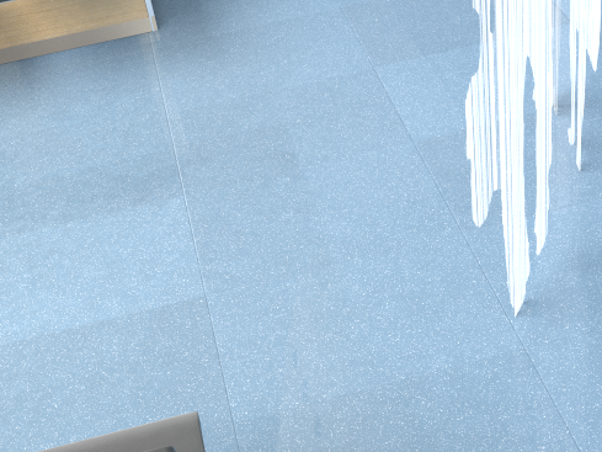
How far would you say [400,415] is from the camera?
101 inches

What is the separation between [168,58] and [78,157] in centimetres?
64

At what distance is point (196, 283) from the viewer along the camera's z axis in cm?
305

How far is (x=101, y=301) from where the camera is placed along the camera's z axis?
9.99 feet

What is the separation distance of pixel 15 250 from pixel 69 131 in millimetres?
636

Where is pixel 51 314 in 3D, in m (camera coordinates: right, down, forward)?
(-0.69, 0.24, 3.03)

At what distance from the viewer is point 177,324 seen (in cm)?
292

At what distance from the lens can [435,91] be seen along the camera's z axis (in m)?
3.66

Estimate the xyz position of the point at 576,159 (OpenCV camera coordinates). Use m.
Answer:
(0.82, -0.20, 3.23)

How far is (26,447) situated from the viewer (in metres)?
2.65

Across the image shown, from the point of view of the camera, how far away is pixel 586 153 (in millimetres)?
3268

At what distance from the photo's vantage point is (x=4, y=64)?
13.9ft

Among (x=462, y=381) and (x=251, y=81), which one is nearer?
(x=462, y=381)

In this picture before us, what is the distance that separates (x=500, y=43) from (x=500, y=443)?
0.90 metres

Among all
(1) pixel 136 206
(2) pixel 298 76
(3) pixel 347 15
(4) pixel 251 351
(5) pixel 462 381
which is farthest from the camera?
(3) pixel 347 15

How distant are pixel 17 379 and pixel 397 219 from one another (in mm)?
1131

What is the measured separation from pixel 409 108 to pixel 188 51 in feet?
3.17

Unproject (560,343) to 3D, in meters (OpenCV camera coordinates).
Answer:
(0.64, 0.29, 2.67)

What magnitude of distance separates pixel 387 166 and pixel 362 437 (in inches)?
42.5

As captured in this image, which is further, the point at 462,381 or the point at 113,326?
the point at 113,326

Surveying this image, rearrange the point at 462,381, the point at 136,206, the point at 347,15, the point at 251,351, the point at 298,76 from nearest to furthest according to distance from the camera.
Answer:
the point at 462,381 → the point at 251,351 → the point at 136,206 → the point at 298,76 → the point at 347,15

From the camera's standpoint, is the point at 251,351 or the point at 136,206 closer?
the point at 251,351

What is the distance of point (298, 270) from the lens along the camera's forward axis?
3.03 metres
